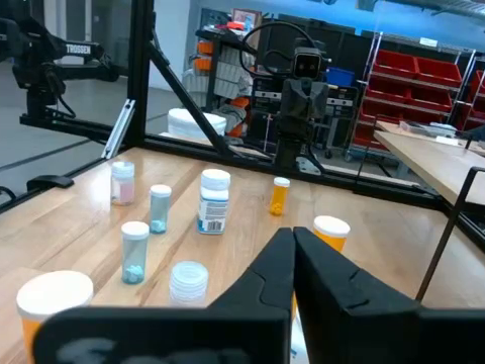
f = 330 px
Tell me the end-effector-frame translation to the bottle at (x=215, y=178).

left 0.069 m; down 0.091 m; forward 0.315 m

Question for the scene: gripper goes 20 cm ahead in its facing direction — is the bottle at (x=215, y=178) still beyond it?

yes

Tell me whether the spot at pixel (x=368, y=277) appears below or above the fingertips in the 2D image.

below

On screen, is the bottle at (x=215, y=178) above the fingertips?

yes

